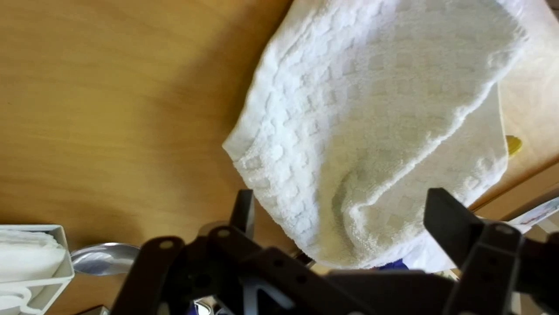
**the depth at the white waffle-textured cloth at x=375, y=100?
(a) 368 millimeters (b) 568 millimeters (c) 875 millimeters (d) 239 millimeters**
d

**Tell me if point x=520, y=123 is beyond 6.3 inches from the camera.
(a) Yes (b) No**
a

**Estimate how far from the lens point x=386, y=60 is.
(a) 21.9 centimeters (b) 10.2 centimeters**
a

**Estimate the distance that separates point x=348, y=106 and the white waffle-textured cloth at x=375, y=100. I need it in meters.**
0.021 meters

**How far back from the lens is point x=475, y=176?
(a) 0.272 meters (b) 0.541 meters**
a

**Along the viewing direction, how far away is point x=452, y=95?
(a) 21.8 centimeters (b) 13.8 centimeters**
a

